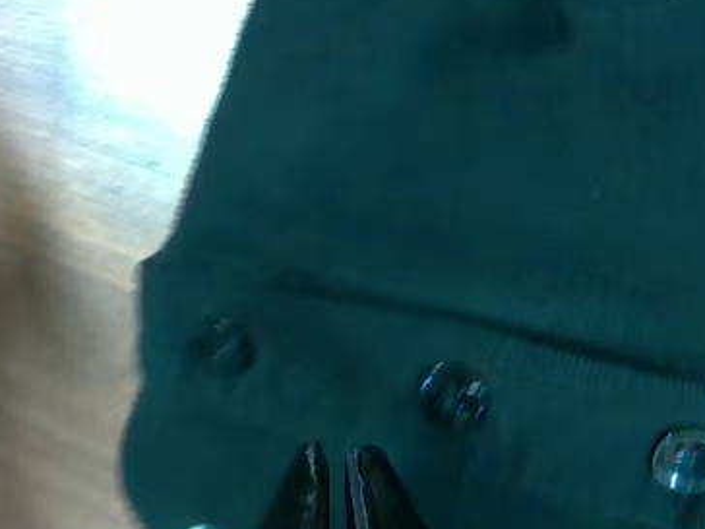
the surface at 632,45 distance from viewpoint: 11 centimeters
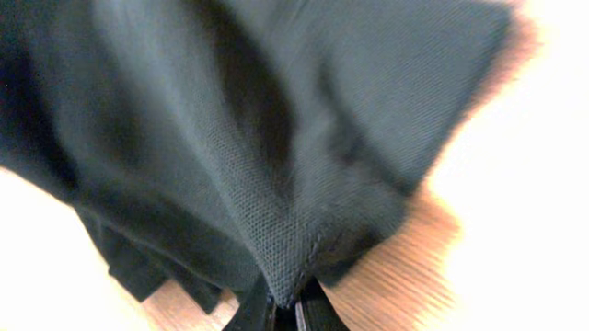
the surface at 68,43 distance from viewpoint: 20 centimeters
